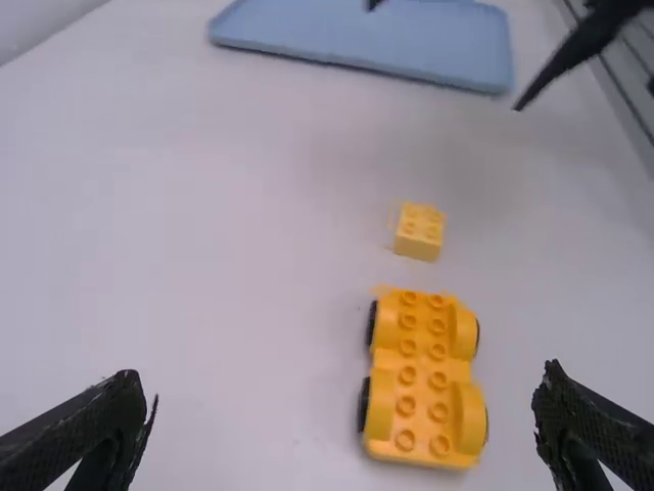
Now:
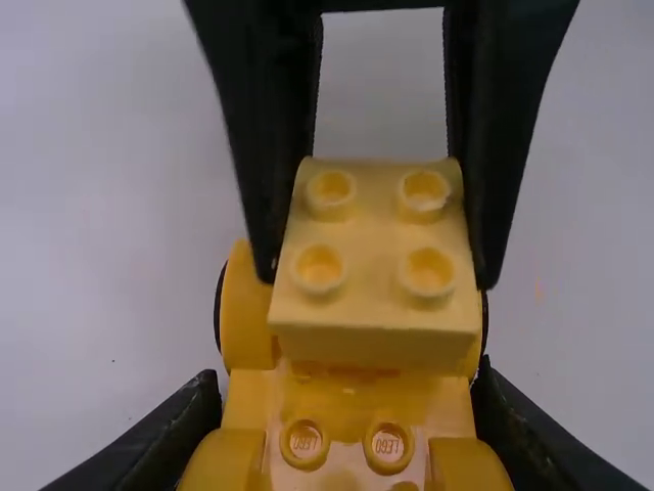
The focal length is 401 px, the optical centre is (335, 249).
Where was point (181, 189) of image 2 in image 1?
[330, 260]
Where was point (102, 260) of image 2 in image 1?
[295, 291]
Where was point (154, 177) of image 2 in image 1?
[315, 251]
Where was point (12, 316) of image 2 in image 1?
[257, 312]
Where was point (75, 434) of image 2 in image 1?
[296, 366]
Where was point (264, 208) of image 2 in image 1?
moved
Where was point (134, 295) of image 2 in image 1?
[313, 310]
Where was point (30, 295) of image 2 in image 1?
[263, 303]
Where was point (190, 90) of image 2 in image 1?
[328, 201]
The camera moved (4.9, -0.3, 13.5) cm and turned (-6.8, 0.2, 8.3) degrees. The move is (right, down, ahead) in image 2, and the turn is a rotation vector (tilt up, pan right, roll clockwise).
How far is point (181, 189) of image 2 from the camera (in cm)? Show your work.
Same point in image 1: (330, 260)
Lens distortion: small
Without the rotation = (330, 260) rotated by (6.8, -0.2, -8.3) degrees = (327, 213)
Parallax in x = 327 - 181 = 146 px
Pixels from centre = 327 - 335 = -8 px
Depth = (focal length * move right - pixels from centre * move ahead) / parallax = (401 * 4.9 - (-8) * 13.5) / 146 = (1964.9 - (-108)) / 146 = 2072.9 / 146 = 14.2 cm
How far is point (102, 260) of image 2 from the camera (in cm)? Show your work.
Same point in image 1: (295, 291)
Lens distortion: small
Without the rotation = (295, 291) rotated by (6.8, -0.2, -8.3) degrees = (297, 249)
Parallax in x = 297 - 102 = 195 px
Pixels from centre = 297 - 335 = -38 px
Depth = (focal length * move right - pixels from centre * move ahead) / parallax = (401 * 4.9 - (-38) * 13.5) / 195 = (1964.9 - (-513)) / 195 = 2477.9 / 195 = 12.7 cm
